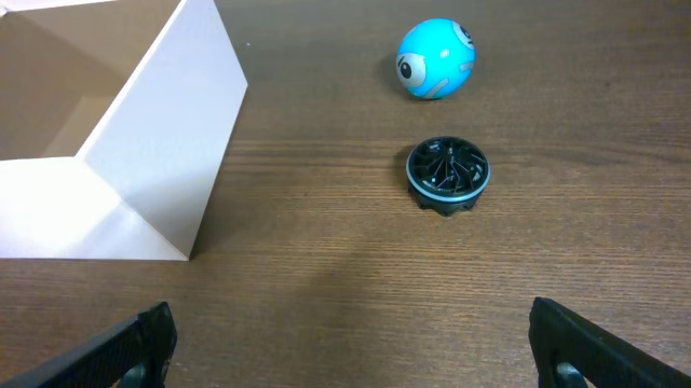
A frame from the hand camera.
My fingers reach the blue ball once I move 6.7 cm to the right, 5.5 cm up and 20.3 cm forward.
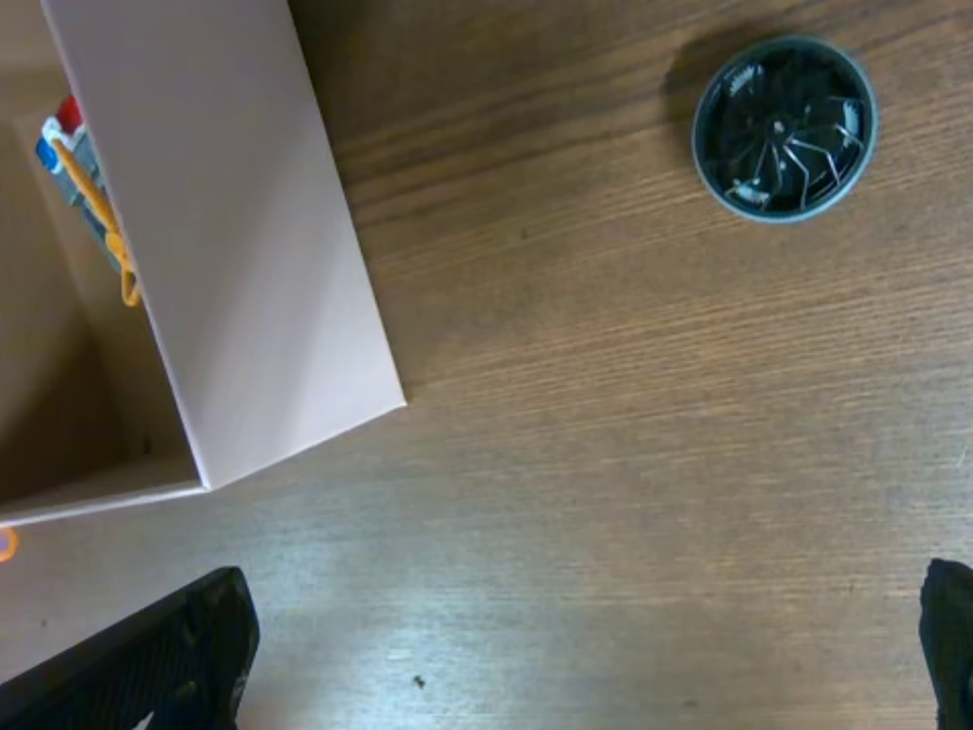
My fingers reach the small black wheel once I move 6.1 cm to the right, 5.6 cm up and 12.9 cm forward.
